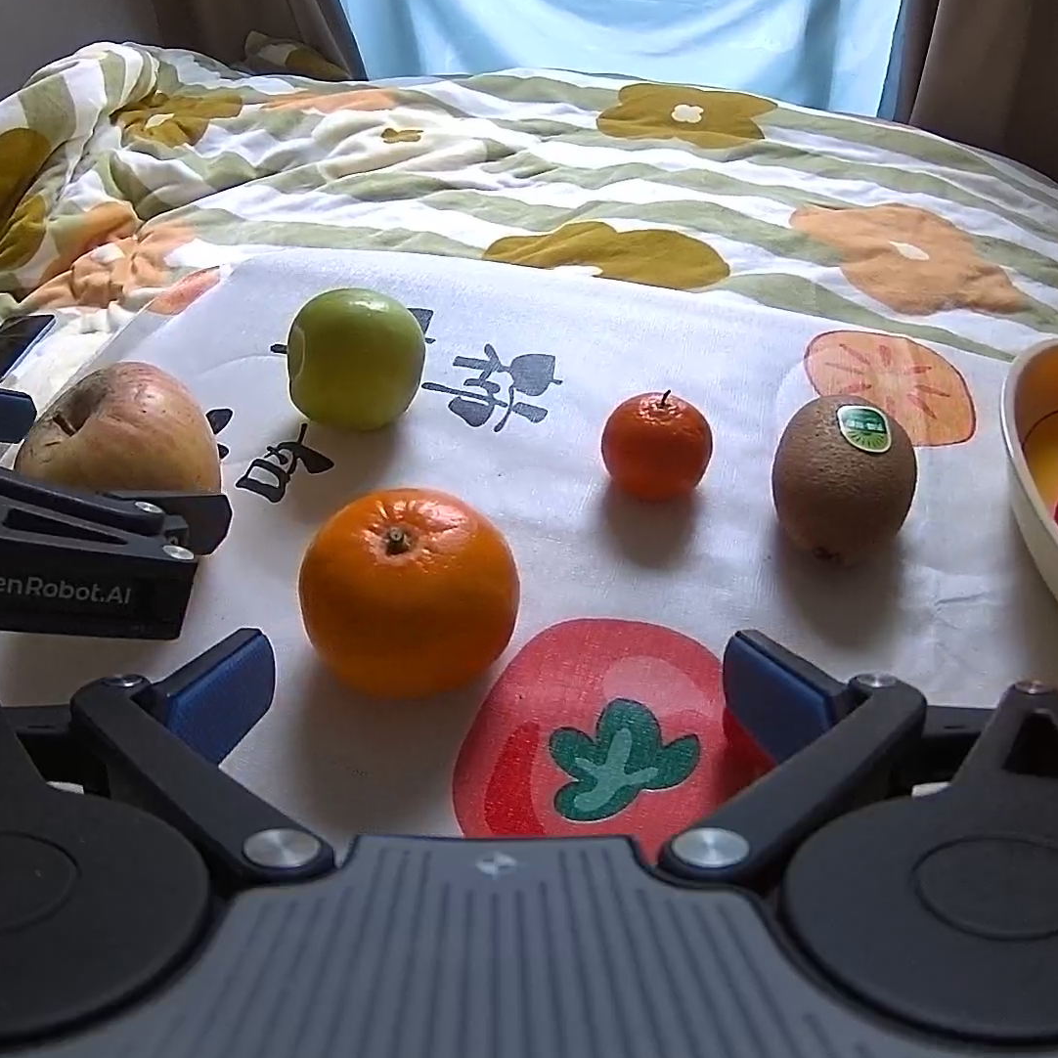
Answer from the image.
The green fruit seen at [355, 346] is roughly 5 centimetres across.
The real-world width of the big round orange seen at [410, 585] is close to 6 centimetres.
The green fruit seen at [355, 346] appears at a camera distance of 25 centimetres.
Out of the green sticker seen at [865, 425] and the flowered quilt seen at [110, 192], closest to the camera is the green sticker.
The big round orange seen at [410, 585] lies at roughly 17 centimetres from the camera.
